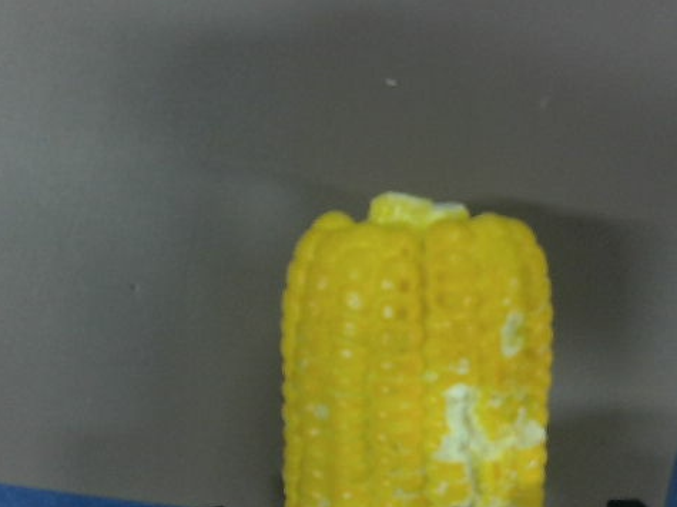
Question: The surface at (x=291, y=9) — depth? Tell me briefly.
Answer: 14.6 cm.

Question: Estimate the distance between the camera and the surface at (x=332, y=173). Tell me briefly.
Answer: Estimated at 14.9 cm.

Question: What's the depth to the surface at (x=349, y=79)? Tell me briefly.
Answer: Depth: 14.8 cm.

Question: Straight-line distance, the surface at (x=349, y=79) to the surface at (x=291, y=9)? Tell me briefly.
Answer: approx 1.9 cm

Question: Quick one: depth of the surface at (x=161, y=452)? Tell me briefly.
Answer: Roughly 15.5 cm from the viewpoint.

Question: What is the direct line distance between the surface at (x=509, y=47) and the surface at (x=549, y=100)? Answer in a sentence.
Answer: It's about 1.5 cm.

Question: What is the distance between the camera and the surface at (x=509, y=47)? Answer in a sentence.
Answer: I'd estimate 14.7 cm.

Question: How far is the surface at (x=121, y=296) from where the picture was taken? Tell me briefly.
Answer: Looks like 15.2 cm.

